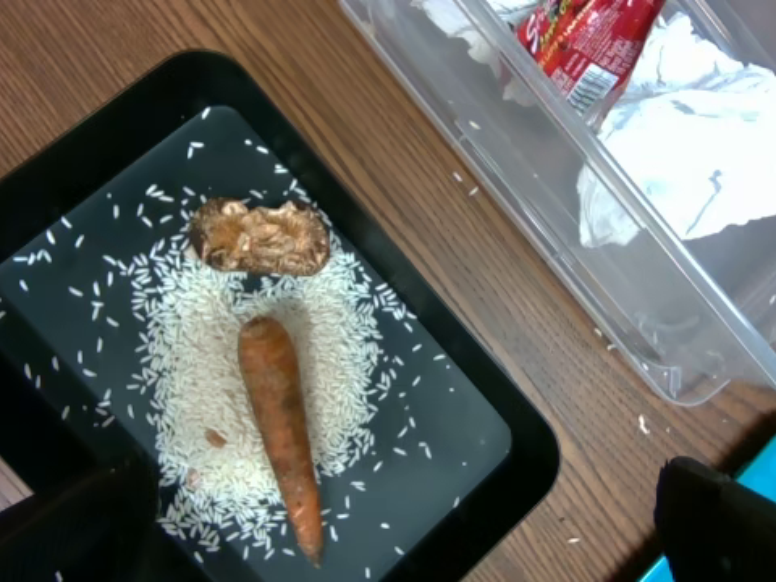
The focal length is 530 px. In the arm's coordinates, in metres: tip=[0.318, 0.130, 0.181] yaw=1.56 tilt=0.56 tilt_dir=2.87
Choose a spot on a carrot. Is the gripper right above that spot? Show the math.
Carrot: pixel (269, 364)
Going straight down, the gripper lands at: (350, 387)
Error right in the image ~ -0.039 m
Error up in the image ~ 0.013 m
Image right, in the arm's axes = (cos(yaw), sin(yaw)) = (cos(1.56), sin(1.56)) = (0.011, 1.000)
Image up, in the arm's axes = (-sin(yaw), cos(yaw)) = (-1.000, 0.011)
Move = error right * image right + error up * image up = -0.039 * (0.011, 1.000) + 0.013 * (-1.000, 0.011) = (-0.013, -0.039) m
Target = tip + move = (0.318, 0.130) + (-0.013, -0.039) = (0.305, 0.091) m
Distance to move = sqrt((-0.013)**2 + (-0.039)**2) = 0.041 m
Lined up (within 0.02 m)? 0.041 >= 0.02, so no
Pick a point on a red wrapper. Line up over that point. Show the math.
Red wrapper: pixel (581, 34)
Going straight down, the gripper lands at: (350, 387)
Error right in the image ~ 0.118 m
Error up in the image ~ 0.191 m
Image right, in the arm's axes = (cos(yaw), sin(yaw)) = (cos(1.56), sin(1.56)) = (0.011, 1.000)
Image up, in the arm's axes = (-sin(yaw), cos(yaw)) = (-1.000, 0.011)
Move = error right * image right + error up * image up = 0.118 * (0.011, 1.000) + 0.191 * (-1.000, 0.011) = (-0.190, 0.120) m
Target = tip + move = (0.318, 0.130) + (-0.190, 0.120) = (0.128, 0.250) m
Distance to move = sqrt((-0.190)**2 + 0.120**2) = 0.225 m
Already lined up (within 0.02 m)? 0.225 >= 0.02, so no
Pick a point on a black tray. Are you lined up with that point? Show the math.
Black tray: pixel (110, 154)
Going straight down, the gripper lands at: (350, 387)
Error right in the image ~ -0.121 m
Error up in the image ~ 0.113 m
Image right, in the arm's axes = (cos(yaw), sin(yaw)) = (cos(1.56), sin(1.56)) = (0.011, 1.000)
Image up, in the arm's axes = (-sin(yaw), cos(yaw)) = (-1.000, 0.011)
Move = error right * image right + error up * image up = -0.121 * (0.011, 1.000) + 0.113 * (-1.000, 0.011) = (-0.114, -0.120) m
Target = tip + move = (0.318, 0.130) + (-0.114, -0.120) = (0.204, 0.010) m
Distance to move = sqrt((-0.114)**2 + (-0.120)**2) = 0.166 m
Lined up (within 0.02 m)? 0.166 >= 0.02, so no
